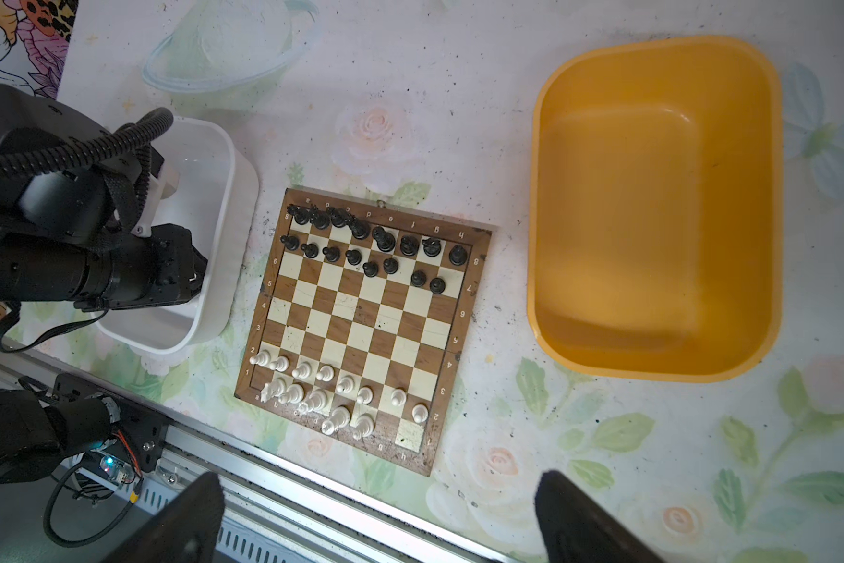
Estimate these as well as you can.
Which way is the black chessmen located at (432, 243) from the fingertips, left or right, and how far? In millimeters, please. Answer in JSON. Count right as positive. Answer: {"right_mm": 54}
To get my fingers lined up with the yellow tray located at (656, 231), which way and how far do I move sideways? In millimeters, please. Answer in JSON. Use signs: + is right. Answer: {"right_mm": 260}
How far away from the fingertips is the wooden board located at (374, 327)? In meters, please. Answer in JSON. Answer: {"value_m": 0.253}
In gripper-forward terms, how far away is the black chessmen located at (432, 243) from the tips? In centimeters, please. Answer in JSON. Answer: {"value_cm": 24.1}
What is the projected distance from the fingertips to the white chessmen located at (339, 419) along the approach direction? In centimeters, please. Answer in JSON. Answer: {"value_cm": 18.9}
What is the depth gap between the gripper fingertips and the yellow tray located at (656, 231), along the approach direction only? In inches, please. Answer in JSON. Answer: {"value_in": 9.1}
